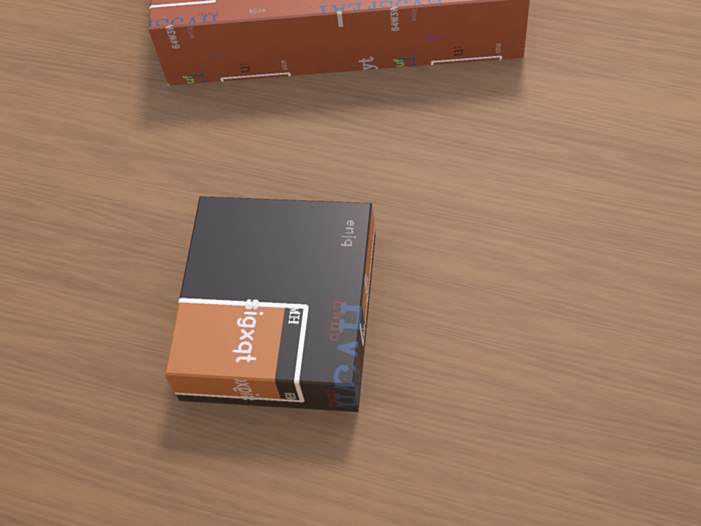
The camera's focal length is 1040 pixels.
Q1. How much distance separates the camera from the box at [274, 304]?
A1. approximately 40.5 cm

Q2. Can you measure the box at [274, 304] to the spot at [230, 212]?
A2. approximately 4.7 cm

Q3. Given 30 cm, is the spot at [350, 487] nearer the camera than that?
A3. no

